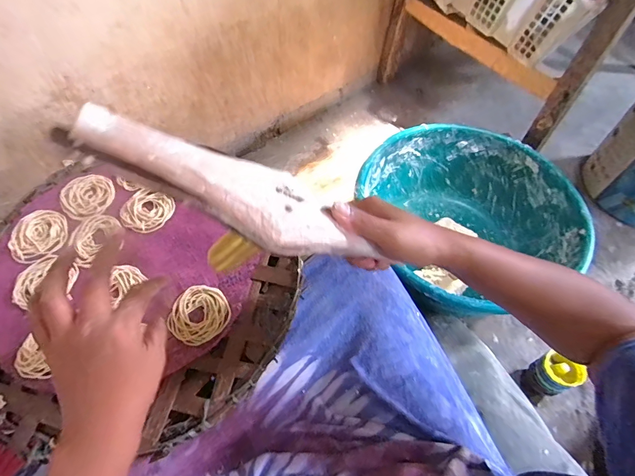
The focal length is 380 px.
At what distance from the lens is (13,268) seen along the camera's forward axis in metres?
0.481

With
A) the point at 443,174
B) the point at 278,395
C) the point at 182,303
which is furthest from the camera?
the point at 443,174

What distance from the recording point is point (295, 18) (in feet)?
2.668

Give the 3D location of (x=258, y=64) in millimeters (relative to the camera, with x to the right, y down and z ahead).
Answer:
(-131, -384, 830)

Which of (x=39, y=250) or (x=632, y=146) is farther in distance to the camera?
(x=632, y=146)

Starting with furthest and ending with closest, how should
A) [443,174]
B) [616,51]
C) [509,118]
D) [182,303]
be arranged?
[616,51]
[509,118]
[443,174]
[182,303]

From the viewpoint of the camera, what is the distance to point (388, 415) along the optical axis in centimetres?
47.6

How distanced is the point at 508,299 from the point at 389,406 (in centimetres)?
20.8

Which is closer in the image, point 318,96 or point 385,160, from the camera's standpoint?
point 385,160

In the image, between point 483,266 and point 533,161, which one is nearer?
point 483,266

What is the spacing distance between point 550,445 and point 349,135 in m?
0.815

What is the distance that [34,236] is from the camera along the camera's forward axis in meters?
0.499

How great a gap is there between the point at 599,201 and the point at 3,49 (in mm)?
1267

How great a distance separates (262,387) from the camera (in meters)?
0.508

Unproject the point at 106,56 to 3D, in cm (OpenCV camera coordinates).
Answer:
(-34.9, -29.9, 62.0)

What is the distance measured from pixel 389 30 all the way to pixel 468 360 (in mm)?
878

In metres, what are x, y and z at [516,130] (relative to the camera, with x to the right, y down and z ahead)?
(0.627, -0.338, 1.185)

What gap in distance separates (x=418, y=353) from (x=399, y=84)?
2.931 ft

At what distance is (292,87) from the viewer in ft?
3.099

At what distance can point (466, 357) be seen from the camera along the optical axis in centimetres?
64.3

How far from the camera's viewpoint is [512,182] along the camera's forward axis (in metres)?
0.852

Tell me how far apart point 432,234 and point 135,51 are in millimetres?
607

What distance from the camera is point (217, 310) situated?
450 mm
